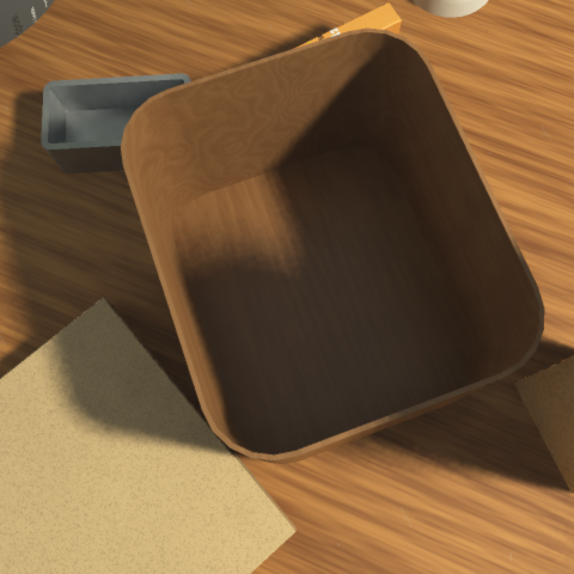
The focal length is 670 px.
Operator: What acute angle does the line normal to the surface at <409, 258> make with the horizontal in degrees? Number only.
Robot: 90
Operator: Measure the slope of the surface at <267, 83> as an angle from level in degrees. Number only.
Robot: 90
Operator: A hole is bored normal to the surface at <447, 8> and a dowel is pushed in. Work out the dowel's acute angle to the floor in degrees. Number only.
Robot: 0
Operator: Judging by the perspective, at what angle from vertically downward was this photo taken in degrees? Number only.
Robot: 16
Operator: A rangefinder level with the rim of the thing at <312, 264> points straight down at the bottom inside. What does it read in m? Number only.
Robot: 0.12
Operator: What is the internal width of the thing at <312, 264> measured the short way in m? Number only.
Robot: 0.15
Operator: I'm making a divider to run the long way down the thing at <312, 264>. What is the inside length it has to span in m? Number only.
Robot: 0.18
